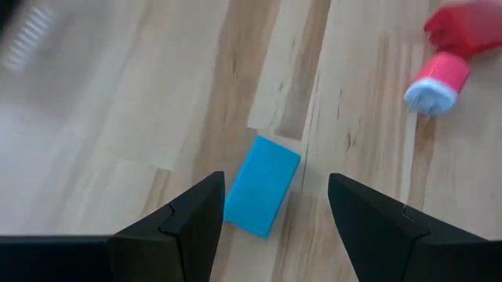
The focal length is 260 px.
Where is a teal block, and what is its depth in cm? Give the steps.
Pixel: (262, 186)
Opposite edges: (241, 229), (281, 138)
Size in the image = √((281 − 241)² + (229 − 138)²) = 99 px
Physical size ≈ 7.2 cm
Distance = focal length × physical size ÷ size in the image = 260 × 7.2 ÷ 99 = 18.9 cm
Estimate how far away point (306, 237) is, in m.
0.178
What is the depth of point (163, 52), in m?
0.208
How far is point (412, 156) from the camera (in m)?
0.197
